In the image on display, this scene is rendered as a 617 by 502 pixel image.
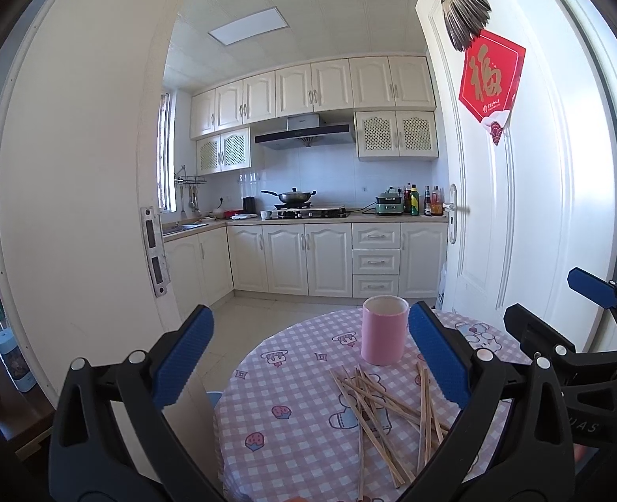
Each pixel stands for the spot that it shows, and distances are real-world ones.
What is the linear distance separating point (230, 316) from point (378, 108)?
7.401 ft

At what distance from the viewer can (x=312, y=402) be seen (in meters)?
0.319

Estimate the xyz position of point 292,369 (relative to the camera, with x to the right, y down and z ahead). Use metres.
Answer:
(-0.029, 0.214, 0.400)

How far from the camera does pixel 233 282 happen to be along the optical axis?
2412mm

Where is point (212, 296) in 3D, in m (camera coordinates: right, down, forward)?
(-0.870, 0.425, 2.079)

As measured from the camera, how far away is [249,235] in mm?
2231

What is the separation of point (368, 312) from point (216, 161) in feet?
8.469

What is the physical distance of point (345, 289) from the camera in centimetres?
211.2

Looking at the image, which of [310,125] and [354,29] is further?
[310,125]

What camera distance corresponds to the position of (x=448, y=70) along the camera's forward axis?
656 mm

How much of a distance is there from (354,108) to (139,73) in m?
2.022

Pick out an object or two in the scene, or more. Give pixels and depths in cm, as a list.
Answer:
- pink checked cloth (294, 392): 34.4 cm
- red paper decoration (489, 79): 42.4 cm
- white door (507, 190): 48.9 cm
- upright pink cylindrical cup (385, 330): 37.0 cm

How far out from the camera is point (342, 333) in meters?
0.507

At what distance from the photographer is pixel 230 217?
103.08 inches

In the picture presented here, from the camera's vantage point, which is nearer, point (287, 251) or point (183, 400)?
point (183, 400)

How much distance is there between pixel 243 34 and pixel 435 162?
2.033 m

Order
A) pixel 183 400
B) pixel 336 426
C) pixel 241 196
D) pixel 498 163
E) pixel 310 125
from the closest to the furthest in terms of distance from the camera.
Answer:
pixel 336 426
pixel 183 400
pixel 498 163
pixel 310 125
pixel 241 196

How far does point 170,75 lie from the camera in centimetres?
165.4
